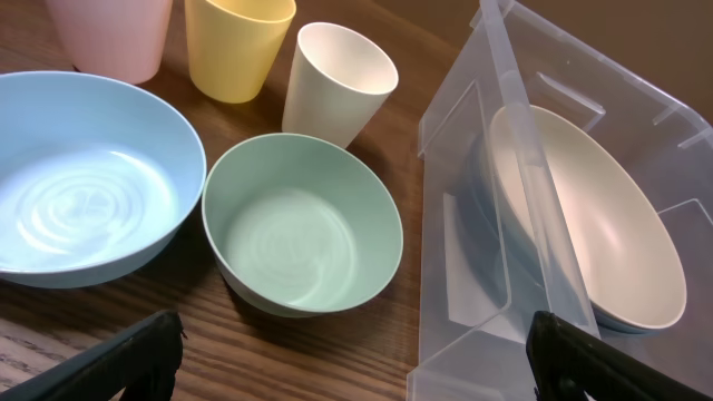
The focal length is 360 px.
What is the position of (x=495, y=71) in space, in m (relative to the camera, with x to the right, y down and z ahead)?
(0.093, -0.089, 0.247)

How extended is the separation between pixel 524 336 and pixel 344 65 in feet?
0.737

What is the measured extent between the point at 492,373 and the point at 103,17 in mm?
288

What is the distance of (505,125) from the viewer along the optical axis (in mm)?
214

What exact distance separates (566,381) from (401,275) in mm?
184

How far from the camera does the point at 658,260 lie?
292 mm

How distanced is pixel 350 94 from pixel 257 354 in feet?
0.536

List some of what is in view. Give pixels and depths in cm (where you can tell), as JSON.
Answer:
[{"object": "cream bowl", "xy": [589, 233]}, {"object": "green bowl", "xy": [301, 241], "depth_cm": 24.3}]

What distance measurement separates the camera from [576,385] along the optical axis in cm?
7.7

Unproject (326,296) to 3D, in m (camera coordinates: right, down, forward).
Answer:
(-0.020, 0.060, 0.227)

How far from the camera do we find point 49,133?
0.665 feet

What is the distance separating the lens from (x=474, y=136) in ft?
0.831

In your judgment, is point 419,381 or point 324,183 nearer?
point 419,381

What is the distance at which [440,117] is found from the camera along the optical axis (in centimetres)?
33.0

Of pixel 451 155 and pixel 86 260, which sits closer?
pixel 86 260

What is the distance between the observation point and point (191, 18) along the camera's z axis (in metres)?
0.243

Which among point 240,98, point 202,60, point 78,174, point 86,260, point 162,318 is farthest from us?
point 240,98

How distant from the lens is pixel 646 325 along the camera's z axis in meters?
0.239
